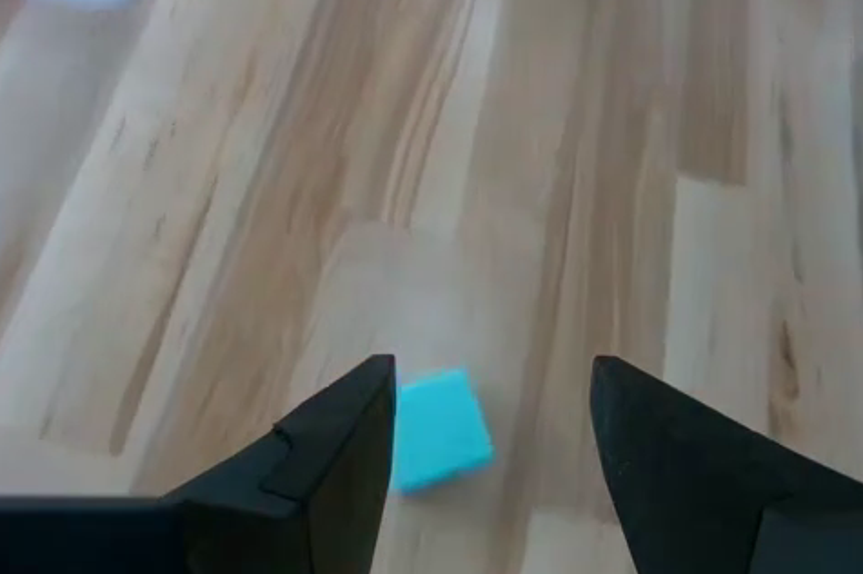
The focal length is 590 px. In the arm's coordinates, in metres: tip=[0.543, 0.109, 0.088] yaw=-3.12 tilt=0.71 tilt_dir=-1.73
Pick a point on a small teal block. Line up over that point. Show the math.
Small teal block: pixel (442, 442)
Going straight down, the gripper lands at: (448, 427)
Offset right in the image: about -0.001 m
Offset up in the image: about -0.004 m
Image right, in the arm's axes = (cos(yaw), sin(yaw)) = (cos(-3.12), sin(-3.12)) = (-1.000, -0.022)
Image up, in the arm's axes = (-sin(yaw), cos(yaw)) = (0.022, -1.000)
Move = offset right * image right + offset up * image up = -0.001 * (-1.000, -0.022) + (-0.004) * (0.022, -1.000) = (0.001, 0.004) m
Target = tip + move = (0.543, 0.109) + (0.001, 0.004) = (0.544, 0.113) m
Distance to move = sqrt(0.001^2 + 0.004^2) = 0.004 m
Lined up before moving (within 0.02 m)? 0.004 < 0.02, so yes
